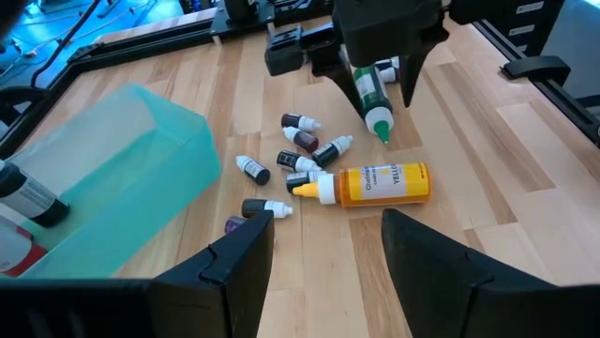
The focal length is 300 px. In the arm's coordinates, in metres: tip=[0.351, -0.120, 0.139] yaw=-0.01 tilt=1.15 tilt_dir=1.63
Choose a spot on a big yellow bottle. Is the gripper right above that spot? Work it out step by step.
Big yellow bottle: pixel (376, 183)
Going straight down, the gripper lands: below the picture
Offset right in the picture: about 0.036 m
Offset up in the picture: about 0.110 m
Picture right, in the arm's axes = (cos(yaw), sin(yaw)) = (cos(-0.01), sin(-0.01)) = (1.000, -0.010)
Picture up, in the arm's axes = (-sin(yaw), cos(yaw)) = (0.010, 1.000)
Move = offset right * picture right + offset up * picture up = 0.036 * (1.000, -0.010) + 0.110 * (0.010, 1.000) = (0.037, 0.110) m
New position = tip + move = (0.351, -0.120) + (0.037, 0.110) = (0.388, -0.010) m
Length of the move = sqrt(0.037^2 + 0.110^2) = 0.116 m
Lined up (within 0.02 m)? 0.116 >= 0.02, so no
